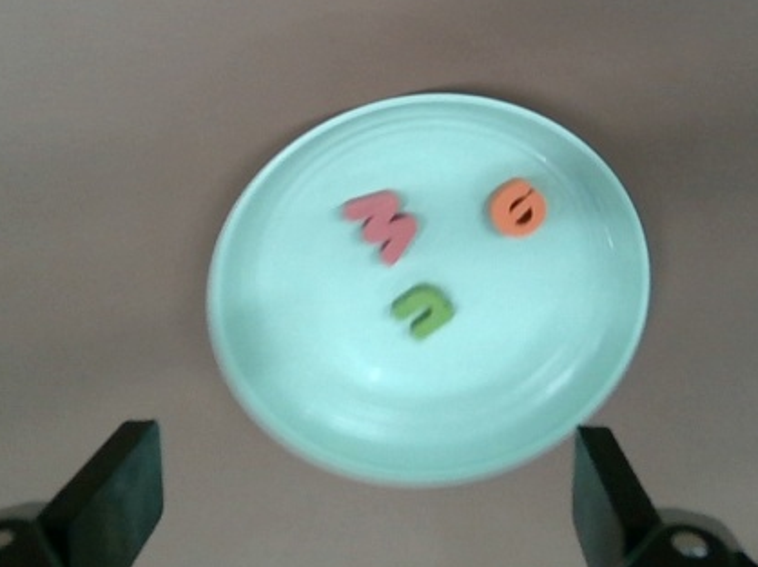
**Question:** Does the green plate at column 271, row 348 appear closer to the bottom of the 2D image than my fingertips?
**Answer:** No.

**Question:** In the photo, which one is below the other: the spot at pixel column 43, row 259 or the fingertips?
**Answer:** The fingertips appear below the spot at pixel column 43, row 259 in the photo.

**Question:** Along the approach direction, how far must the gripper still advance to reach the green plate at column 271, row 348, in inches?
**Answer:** About 6.7 in along the axis.

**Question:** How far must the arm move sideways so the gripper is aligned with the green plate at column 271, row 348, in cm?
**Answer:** Around 5.9 cm left.

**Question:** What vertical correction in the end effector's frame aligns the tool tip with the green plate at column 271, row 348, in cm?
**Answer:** You'd move 3.8 cm down.

